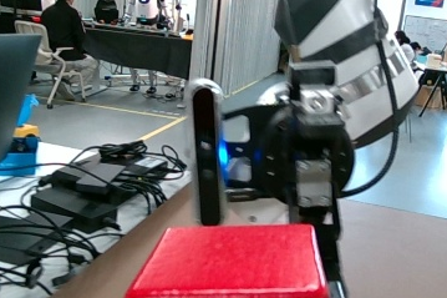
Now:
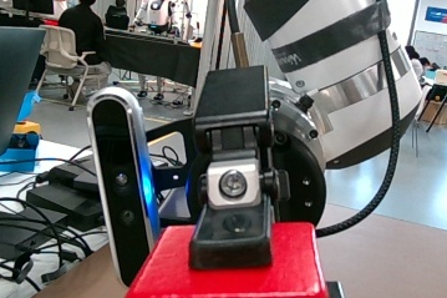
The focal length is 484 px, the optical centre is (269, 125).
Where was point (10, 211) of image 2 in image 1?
[16, 216]
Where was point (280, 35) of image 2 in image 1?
moved
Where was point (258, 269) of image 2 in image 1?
moved
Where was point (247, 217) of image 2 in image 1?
moved
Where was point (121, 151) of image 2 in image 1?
moved
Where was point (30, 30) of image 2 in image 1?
[26, 36]
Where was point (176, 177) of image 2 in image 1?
moved
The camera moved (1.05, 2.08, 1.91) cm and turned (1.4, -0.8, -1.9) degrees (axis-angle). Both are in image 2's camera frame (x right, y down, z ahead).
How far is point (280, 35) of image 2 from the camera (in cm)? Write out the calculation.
In image 1: it moved, so can't triangulate
Depth by eye ≈ 38.2 cm
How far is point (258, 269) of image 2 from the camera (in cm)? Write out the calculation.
In image 1: it moved, so can't triangulate
Depth by eye ≈ 12.5 cm
